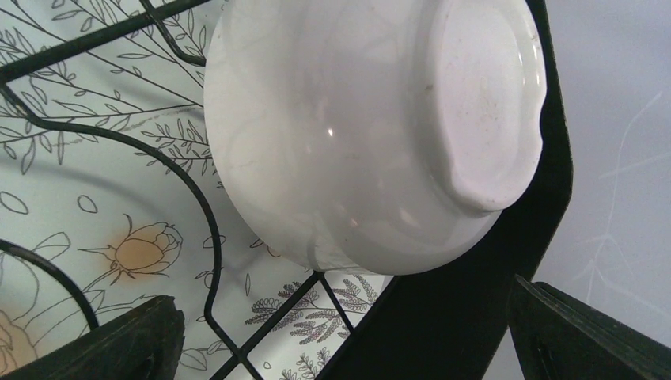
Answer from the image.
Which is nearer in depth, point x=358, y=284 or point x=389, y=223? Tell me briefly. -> From the camera's viewpoint, the closer of point x=358, y=284 and point x=389, y=223 is point x=389, y=223.
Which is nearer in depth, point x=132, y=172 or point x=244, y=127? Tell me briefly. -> From the camera's viewpoint, the closer of point x=132, y=172 and point x=244, y=127 is point x=244, y=127.
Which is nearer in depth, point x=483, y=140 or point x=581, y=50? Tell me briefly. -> From the camera's viewpoint, the closer of point x=483, y=140 and point x=581, y=50 is point x=483, y=140.
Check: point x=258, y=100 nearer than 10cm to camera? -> Yes.
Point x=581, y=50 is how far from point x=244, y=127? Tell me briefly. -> Point x=581, y=50 lies at a distance from point x=244, y=127 of about 22.3cm.
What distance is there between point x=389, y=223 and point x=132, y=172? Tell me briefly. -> Straight-line distance, point x=389, y=223 to point x=132, y=172: 8.0cm.
